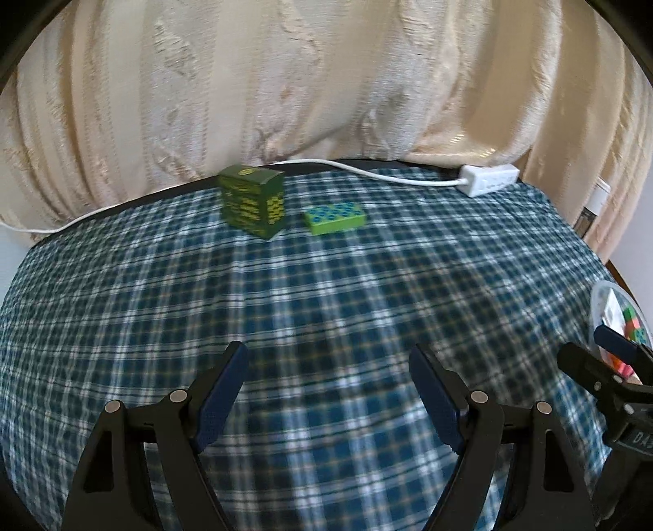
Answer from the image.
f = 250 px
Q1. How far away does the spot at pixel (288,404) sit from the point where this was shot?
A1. 5.7 in.

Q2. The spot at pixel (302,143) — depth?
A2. 13.3 in.

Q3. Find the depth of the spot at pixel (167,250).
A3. 9.6 in.

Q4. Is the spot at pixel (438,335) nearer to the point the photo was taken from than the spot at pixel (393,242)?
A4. Yes.

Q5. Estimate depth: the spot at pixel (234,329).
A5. 7.1 in.

